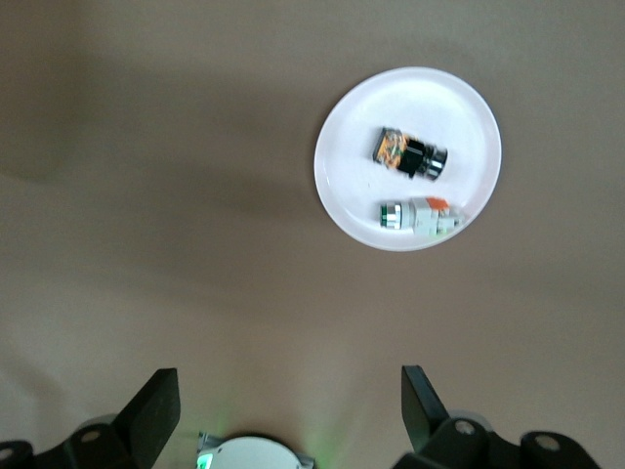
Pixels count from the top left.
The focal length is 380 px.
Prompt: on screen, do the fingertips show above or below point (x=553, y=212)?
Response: Below.

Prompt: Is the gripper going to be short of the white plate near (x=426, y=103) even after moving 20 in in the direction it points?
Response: No.

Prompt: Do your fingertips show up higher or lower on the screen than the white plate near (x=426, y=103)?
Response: Lower.

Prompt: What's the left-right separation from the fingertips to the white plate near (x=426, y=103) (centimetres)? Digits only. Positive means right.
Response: 11.9

